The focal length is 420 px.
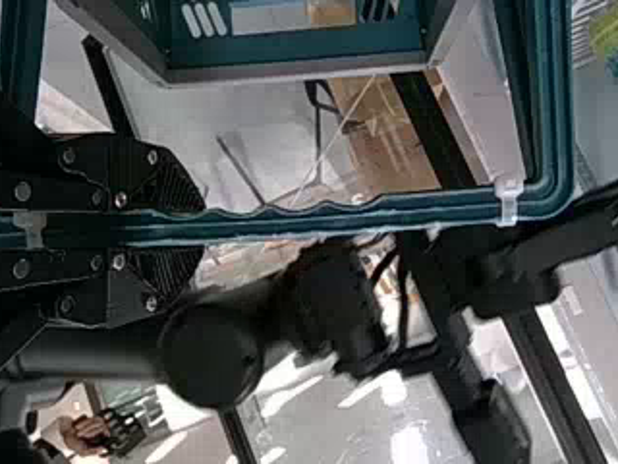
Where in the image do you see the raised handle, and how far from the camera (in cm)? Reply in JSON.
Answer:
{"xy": [311, 225], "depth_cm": 13.3}

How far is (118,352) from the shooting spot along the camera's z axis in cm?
30.8

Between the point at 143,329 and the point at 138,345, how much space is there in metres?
0.011

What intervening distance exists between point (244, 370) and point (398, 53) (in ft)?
0.678

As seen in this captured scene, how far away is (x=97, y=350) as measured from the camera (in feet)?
1.019

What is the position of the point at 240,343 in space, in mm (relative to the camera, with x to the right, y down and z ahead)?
(-43, 70, 266)

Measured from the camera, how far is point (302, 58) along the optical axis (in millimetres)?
216

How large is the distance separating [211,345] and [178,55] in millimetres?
170

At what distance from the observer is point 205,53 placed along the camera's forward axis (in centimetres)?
21.8

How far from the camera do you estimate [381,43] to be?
21.4 centimetres

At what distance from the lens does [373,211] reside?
134 mm

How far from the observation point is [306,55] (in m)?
0.215

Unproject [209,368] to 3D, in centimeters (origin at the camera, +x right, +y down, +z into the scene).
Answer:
(-6.2, 8.6, 26.8)

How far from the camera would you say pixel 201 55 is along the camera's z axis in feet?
0.714
